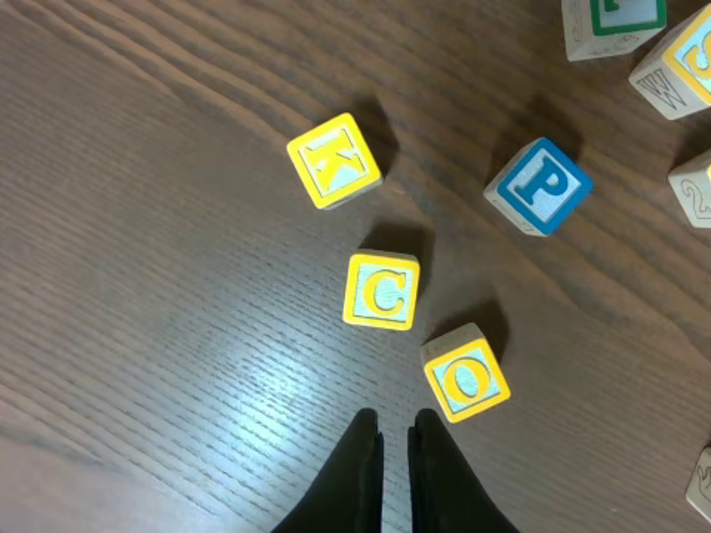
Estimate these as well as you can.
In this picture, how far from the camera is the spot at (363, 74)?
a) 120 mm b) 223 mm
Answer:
b)
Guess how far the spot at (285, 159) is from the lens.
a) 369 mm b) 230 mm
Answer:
b)
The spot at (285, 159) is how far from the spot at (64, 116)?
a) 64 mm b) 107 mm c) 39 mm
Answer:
b)
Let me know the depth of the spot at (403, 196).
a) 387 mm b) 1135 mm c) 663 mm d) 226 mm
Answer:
d)
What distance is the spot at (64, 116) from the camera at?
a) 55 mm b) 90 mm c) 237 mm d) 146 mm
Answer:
c)
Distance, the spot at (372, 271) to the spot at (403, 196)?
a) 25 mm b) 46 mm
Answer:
b)
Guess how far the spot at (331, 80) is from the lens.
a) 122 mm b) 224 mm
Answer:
b)
